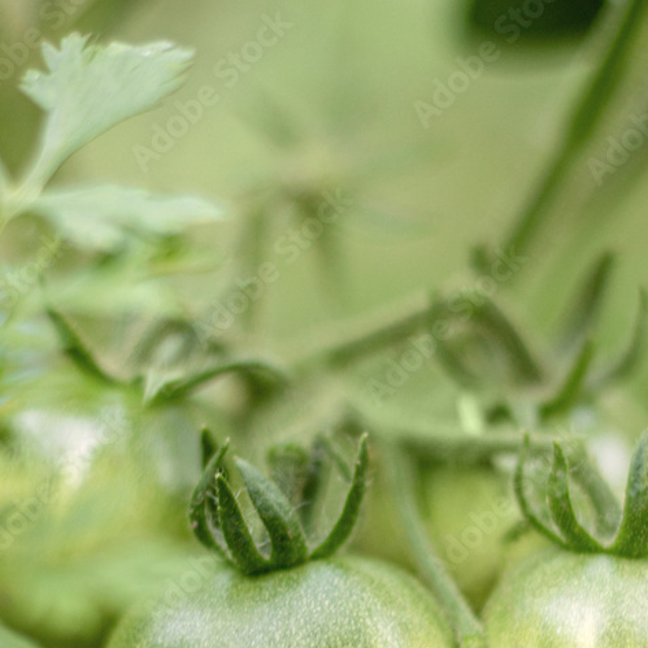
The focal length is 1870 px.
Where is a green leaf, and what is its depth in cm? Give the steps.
Pixel: (121, 215)
Endpoints: (32, 211), (223, 215)
Apparent size = sqrt((223 - 32)^2 + (215 - 211)^2) = 191 px
True size: about 2.4 cm
Depth = focal length * true size / apparent size = 1870 * 2.4 / 191 = 23.5 cm
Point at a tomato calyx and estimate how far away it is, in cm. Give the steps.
Pixel: (158, 380)
Endpoints: (65, 352), (287, 382)
Apparent size = sqrt((287 - 65)^2 + (382 - 352)^2) = 224 px
True size: about 3.3 cm
Depth = focal length * true size / apparent size = 1870 * 3.3 / 224 = 27.5 cm
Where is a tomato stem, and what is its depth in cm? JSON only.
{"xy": [439, 571], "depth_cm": 27.3}
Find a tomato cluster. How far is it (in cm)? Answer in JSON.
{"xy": [352, 644], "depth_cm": 24.6}
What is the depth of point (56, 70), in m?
0.237
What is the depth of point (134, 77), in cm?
23.6
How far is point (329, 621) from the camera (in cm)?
24.8
